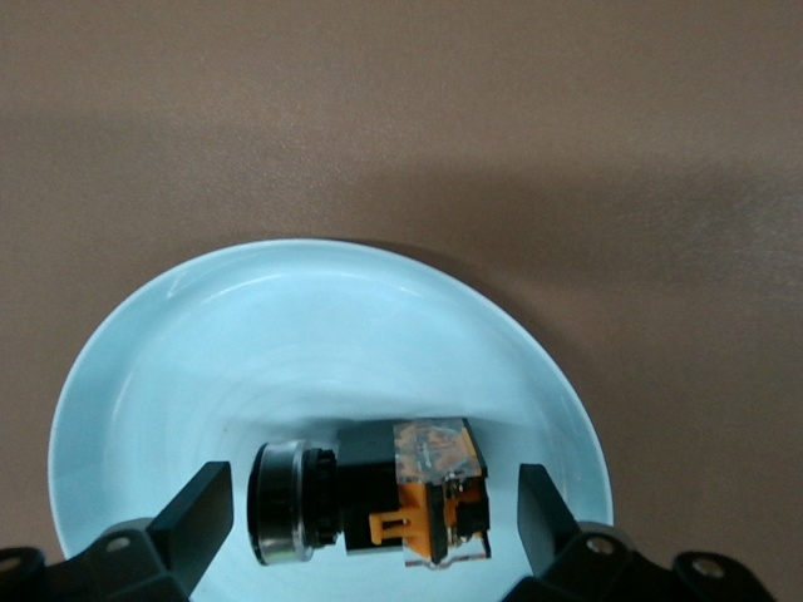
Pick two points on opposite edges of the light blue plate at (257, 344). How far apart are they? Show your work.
Actual span ~ 17.0 cm
Edge pixels: (54, 420), (589, 420)
Apparent span = 589 - 54 = 535 px
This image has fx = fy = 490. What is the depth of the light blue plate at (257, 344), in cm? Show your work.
Depth = focal length * actual span / apparent span = 490 * 17.0 / 535 = 15.6 cm
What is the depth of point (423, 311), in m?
0.148
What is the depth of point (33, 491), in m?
0.190
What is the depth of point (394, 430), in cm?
15.5
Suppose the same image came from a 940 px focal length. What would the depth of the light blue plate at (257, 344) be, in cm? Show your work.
Depth = focal length * actual span / apparent span = 940 * 17.0 / 535 = 29.9 cm
